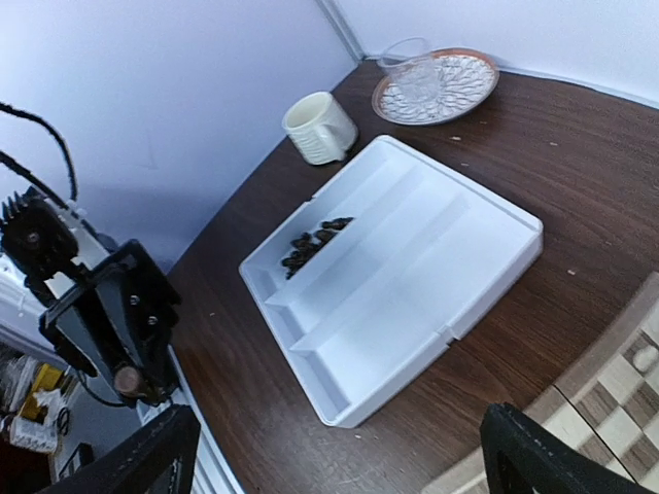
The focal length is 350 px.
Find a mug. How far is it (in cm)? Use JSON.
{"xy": [321, 128], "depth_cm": 50.2}
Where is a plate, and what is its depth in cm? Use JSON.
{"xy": [453, 87], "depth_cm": 50.6}
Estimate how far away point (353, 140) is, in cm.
56.1
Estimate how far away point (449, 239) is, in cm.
37.7
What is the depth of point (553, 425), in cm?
21.1
